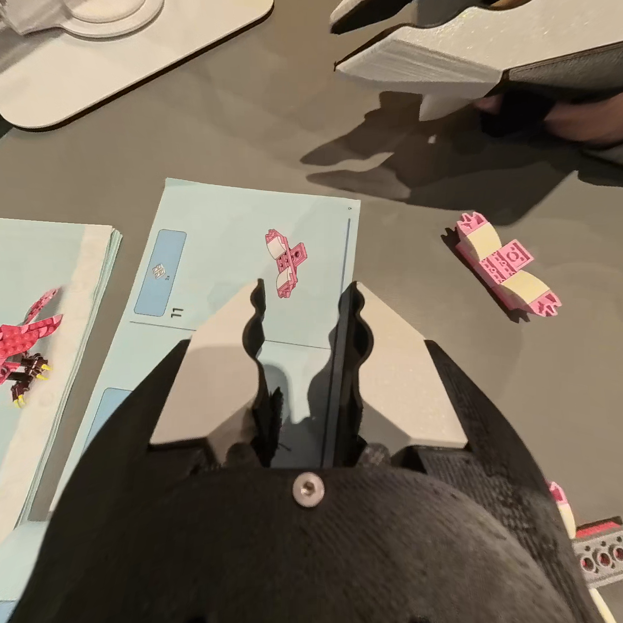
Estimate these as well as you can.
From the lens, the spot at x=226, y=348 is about 8.9 centimetres away.
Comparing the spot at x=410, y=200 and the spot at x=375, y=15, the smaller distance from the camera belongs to the spot at x=375, y=15.
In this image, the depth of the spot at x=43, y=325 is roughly 14.4 centimetres.
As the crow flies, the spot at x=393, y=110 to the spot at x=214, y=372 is 21.7 centimetres.
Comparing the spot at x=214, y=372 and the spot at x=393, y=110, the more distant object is the spot at x=393, y=110.
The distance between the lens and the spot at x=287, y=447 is 13.1 centimetres.
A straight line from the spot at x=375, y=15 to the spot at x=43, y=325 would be 21.9 centimetres long.
